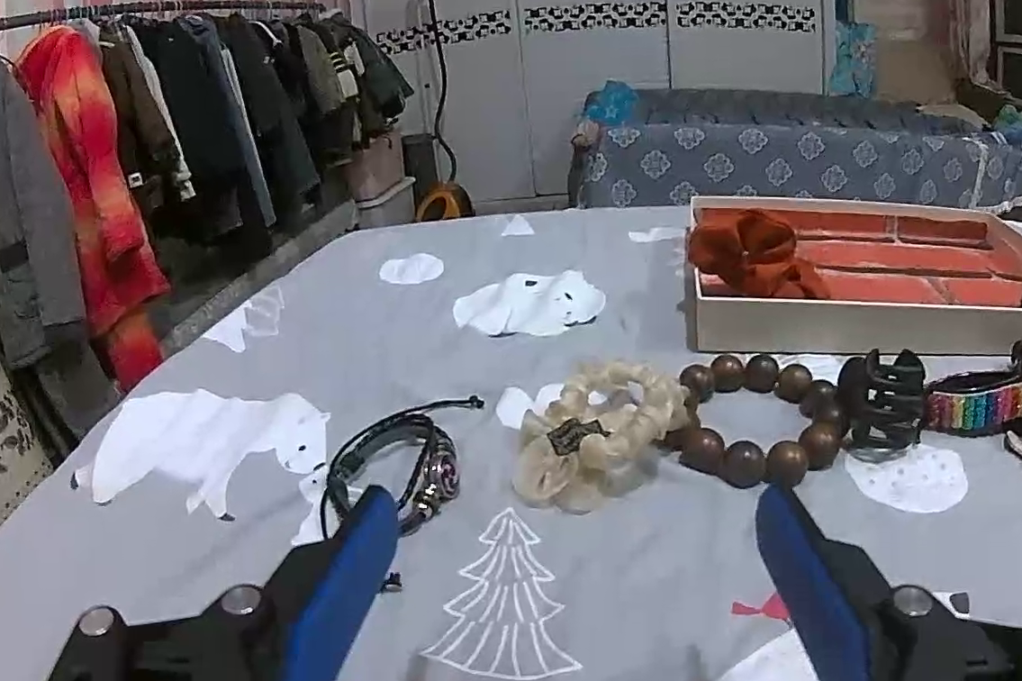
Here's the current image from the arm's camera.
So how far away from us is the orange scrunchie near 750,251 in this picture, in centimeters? 33.1 centimeters or so.
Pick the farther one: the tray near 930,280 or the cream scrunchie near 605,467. The tray lies farther out.
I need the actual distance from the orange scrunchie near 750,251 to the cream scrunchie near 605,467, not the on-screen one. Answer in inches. That's roughly 6.9 inches.
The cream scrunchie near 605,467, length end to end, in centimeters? It's 8.5 centimeters long.
